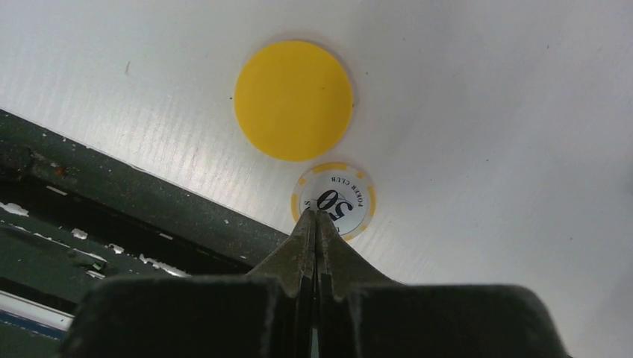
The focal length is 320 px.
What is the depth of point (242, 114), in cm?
13.6
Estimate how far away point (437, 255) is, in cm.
16.5
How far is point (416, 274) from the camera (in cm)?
16.8
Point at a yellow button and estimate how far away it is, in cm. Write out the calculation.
Location: (293, 98)
Endpoints: (266, 154), (319, 47)
Apparent span = √((319 - 266)² + (154 - 47)²) = 119 px
Actual span ≈ 4.9 cm
Depth = focal length · actual span / apparent span = 320 · 4.9 / 119 = 13.2 cm
